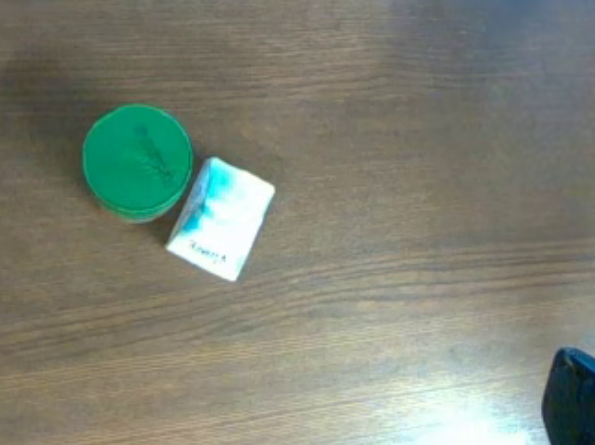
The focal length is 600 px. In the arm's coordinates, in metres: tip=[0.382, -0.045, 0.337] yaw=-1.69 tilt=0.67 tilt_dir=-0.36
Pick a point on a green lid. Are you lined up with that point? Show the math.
Green lid: at (137, 154)
Where the gripper would land if lowered vertically: (159, 311)
Offset right in the image ≈ -0.020 m
Offset up in the image ≈ 0.096 m
Image right, in the arm's axes = (cos(yaw), sin(yaw)) = (cos(-1.69), sin(-1.69)) = (-0.119, -0.993)
Image up, in the arm's axes = (-sin(yaw), cos(yaw)) = (0.993, -0.119)
Move = offset right * image right + offset up * image up = -0.020 * (-0.119, -0.993) + 0.096 * (0.993, -0.119) = (0.098, 0.008) m
New position = tip + move = (0.382, -0.045) + (0.098, 0.008) = (0.480, -0.037) m
Distance to move = sqrt(0.098^2 + 0.008^2) = 0.098 m
Lined up (within 0.02 m)? 0.098 >= 0.02, so no
